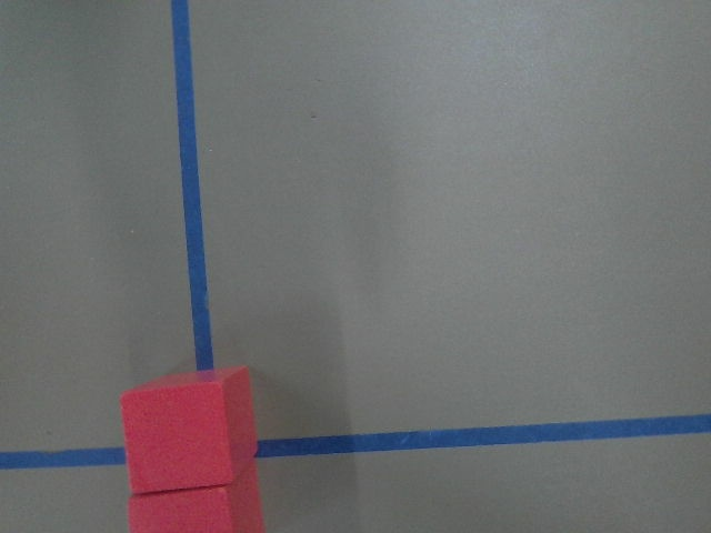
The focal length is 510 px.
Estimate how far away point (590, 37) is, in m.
0.288
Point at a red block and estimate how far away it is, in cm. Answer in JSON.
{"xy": [189, 422], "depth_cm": 24.7}
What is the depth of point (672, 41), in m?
0.285
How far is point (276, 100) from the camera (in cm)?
29.8
